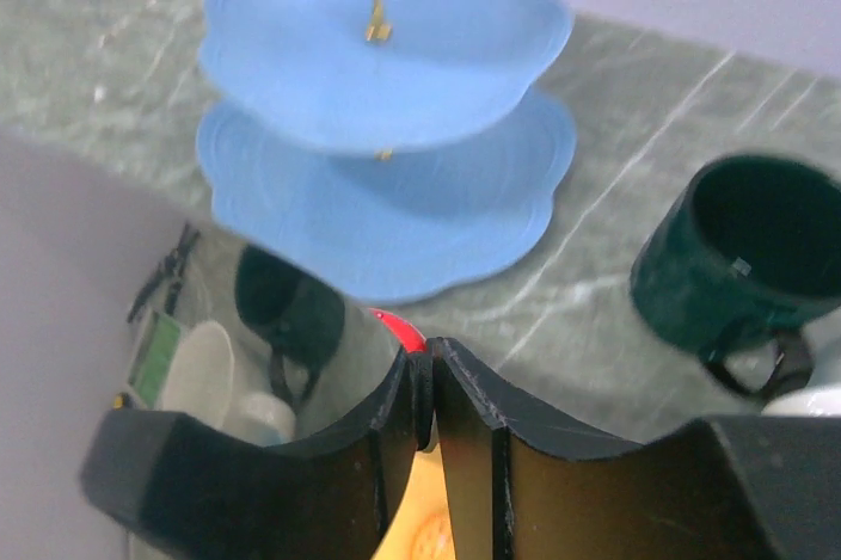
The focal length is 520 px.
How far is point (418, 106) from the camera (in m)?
0.258
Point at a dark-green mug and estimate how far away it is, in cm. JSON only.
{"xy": [747, 233], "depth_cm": 29.4}
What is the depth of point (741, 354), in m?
0.272
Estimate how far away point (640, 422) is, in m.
0.288
